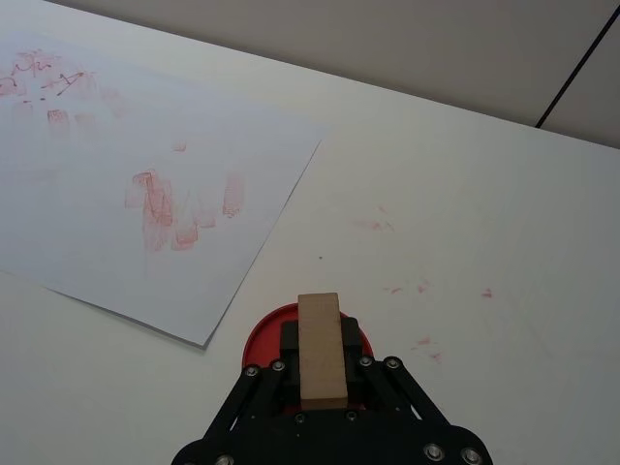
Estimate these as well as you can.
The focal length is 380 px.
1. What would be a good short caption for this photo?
Robot gripper holding a wooden block near red-marked paper
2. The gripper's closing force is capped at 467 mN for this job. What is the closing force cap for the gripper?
467 mN
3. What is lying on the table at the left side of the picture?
A sheet of white paper
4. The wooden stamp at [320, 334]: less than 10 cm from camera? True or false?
False
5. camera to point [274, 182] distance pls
About 26.8 cm
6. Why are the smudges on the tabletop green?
The smudges on the tabletop aren't green; they are a reddish pink.
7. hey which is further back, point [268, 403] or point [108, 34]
Point [108, 34]
